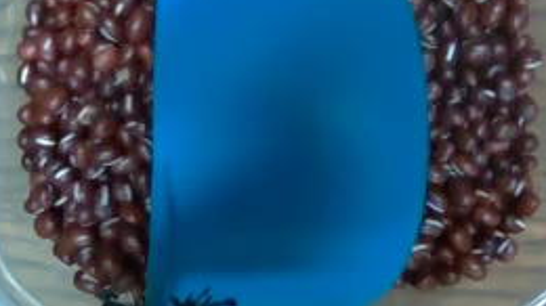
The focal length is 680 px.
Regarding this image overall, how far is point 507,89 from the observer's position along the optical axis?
0.185 metres

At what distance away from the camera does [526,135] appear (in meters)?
0.188

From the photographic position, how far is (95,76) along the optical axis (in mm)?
164

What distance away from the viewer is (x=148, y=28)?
165 millimetres

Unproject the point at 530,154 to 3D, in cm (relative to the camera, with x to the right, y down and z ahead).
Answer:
(6.6, 0.0, 18.9)

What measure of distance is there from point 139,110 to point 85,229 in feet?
0.106

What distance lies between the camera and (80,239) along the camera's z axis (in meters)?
0.163

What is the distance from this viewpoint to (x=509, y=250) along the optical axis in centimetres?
18.7

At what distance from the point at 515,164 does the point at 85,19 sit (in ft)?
0.385

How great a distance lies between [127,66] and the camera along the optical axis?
0.542 ft

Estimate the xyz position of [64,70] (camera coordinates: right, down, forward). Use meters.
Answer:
(-0.053, -0.021, 0.165)

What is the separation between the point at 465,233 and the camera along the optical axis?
18.6cm

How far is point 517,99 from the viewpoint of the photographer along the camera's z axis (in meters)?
0.187

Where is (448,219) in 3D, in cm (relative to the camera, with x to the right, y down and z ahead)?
(4.5, 1.7, 18.8)
